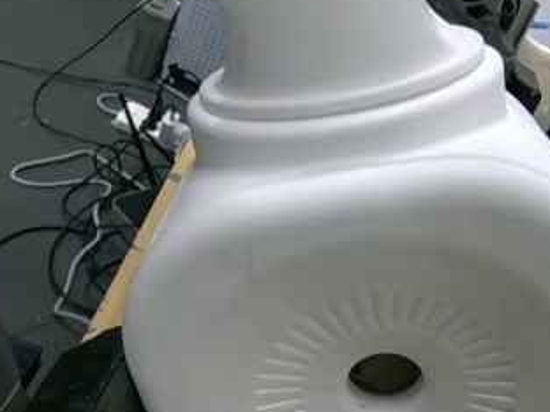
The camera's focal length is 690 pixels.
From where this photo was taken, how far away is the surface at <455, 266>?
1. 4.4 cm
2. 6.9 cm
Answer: 2
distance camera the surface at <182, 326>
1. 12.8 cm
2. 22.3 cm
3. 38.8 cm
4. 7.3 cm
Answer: 4
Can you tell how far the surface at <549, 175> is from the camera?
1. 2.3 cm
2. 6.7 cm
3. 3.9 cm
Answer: 2
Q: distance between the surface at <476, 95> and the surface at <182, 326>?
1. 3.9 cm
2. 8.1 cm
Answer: 1
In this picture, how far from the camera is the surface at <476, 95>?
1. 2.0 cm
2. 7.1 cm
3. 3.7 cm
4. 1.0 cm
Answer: 2
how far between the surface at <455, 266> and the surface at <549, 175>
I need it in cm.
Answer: 1.3 cm
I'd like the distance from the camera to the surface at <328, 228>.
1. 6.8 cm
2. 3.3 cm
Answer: 1
